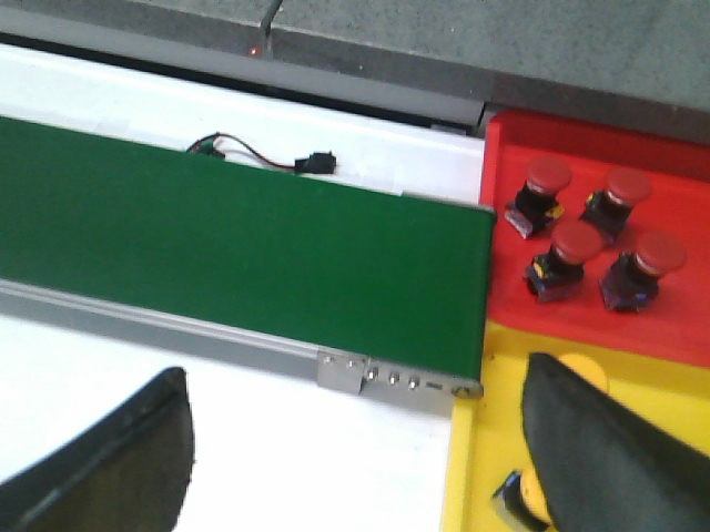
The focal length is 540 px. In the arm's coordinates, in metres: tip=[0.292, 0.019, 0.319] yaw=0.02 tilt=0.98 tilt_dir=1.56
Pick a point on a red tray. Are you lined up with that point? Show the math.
Red tray: at (671, 331)
Spot straight below the gripper: below the picture
Error right in the picture ≈ 0.273 m
Error up in the picture ≈ 0.172 m
Picture right, in the arm's axes = (cos(yaw), sin(yaw)) = (cos(0.02), sin(0.02)) = (1.000, 0.020)
Picture up, in the arm's axes = (-sin(yaw), cos(yaw)) = (-0.020, 1.000)
Move = error right × picture right + error up × picture up = 0.273 × (1.000, 0.020) + 0.172 × (-0.020, 1.000) = (0.270, 0.177) m
Target = tip + move = (0.292, 0.019) + (0.270, 0.177) = (0.562, 0.196) m
Distance to move = √(0.270² + 0.177²) = 0.323 m
Lined up (within 0.02 m)? 0.323 ≥ 0.02, so no
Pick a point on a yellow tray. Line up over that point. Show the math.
Yellow tray: at (667, 392)
Spot straight below the gripper: below the picture
Error right in the picture ≈ 0.252 m
Error up in the picture ≈ 0.120 m
Picture right, in the arm's axes = (cos(yaw), sin(yaw)) = (cos(0.02), sin(0.02)) = (1.000, 0.020)
Picture up, in the arm's axes = (-sin(yaw), cos(yaw)) = (-0.020, 1.000)
Move = error right × picture right + error up × picture up = 0.252 × (1.000, 0.020) + 0.120 × (-0.020, 1.000) = (0.250, 0.125) m
Target = tip + move = (0.292, 0.019) + (0.250, 0.125) = (0.542, 0.144) m
Distance to move = √(0.250² + 0.125²) = 0.280 m
Lined up already (within 0.02 m)? 0.280 ≥ 0.02, so no
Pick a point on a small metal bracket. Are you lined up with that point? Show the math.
Small metal bracket: at (341, 368)
Spot straight below the gripper: below the picture
Error right in the picture ≈ -0.005 m
Error up in the picture ≈ 0.117 m
Picture right, in the arm's axes = (cos(yaw), sin(yaw)) = (cos(0.02), sin(0.02)) = (1.000, 0.020)
Picture up, in the arm's axes = (-sin(yaw), cos(yaw)) = (-0.020, 1.000)
Move = error right × picture right + error up × picture up = -0.005 × (1.000, 0.020) + 0.117 × (-0.020, 1.000) = (-0.007, 0.117) m
Target = tip + move = (0.292, 0.019) + (-0.007, 0.117) = (0.285, 0.136) m
Distance to move = √((-0.007)² + 0.117²) = 0.117 m
Lined up (within 0.02 m)? 0.117 ≥ 0.02, so no
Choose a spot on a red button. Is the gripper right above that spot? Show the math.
Red button: at (578, 241)
Spot straight below the gripper: below the picture
Error right in the picture ≈ 0.176 m
Error up in the picture ≈ 0.209 m
Picture right, in the arm's axes = (cos(yaw), sin(yaw)) = (cos(0.02), sin(0.02)) = (1.000, 0.020)
Picture up, in the arm's axes = (-sin(yaw), cos(yaw)) = (-0.020, 1.000)
Move = error right × picture right + error up × picture up = 0.176 × (1.000, 0.020) + 0.209 × (-0.020, 1.000) = (0.172, 0.213) m
Target = tip + move = (0.292, 0.019) + (0.172, 0.213) = (0.464, 0.232) m
Distance to move = √(0.172² + 0.213²) = 0.274 m
Lined up (within 0.02 m)? 0.274 ≥ 0.02, so no
